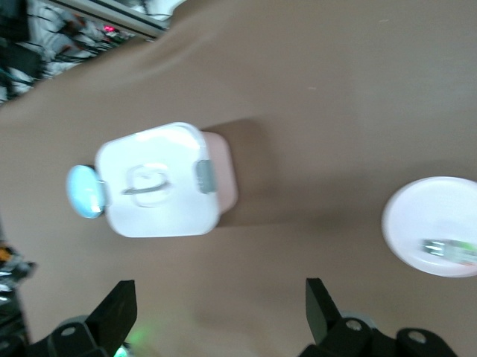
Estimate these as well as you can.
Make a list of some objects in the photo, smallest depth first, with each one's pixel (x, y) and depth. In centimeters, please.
white plate: [438, 208], 51.6 cm
white plastic container: [175, 179], 60.7 cm

